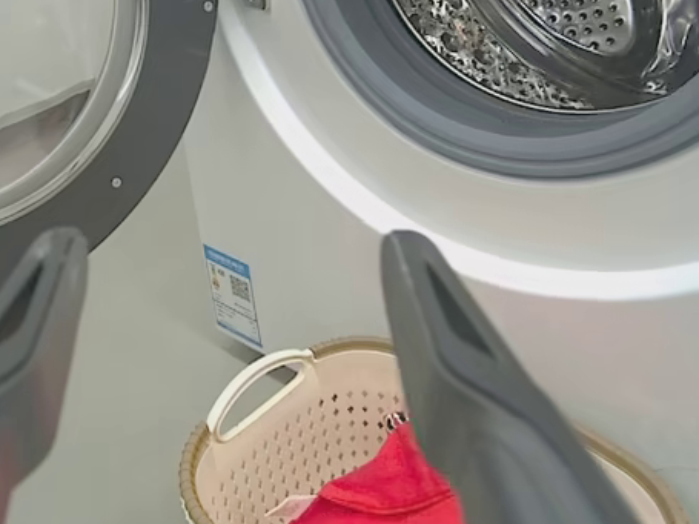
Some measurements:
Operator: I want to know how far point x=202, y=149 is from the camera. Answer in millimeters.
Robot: Along the camera's viewing axis, point x=202, y=149 is 656 millimeters out.
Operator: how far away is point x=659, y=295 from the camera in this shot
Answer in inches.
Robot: The distance between the lens and point x=659, y=295 is 18.8 inches.
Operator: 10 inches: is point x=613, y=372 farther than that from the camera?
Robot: Yes
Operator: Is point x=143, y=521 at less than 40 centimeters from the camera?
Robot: No
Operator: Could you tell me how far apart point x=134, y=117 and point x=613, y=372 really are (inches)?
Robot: Point x=134, y=117 and point x=613, y=372 sit about 14.0 inches from each other.
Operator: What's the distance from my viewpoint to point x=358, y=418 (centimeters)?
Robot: Point x=358, y=418 is at a depth of 63.4 centimeters.
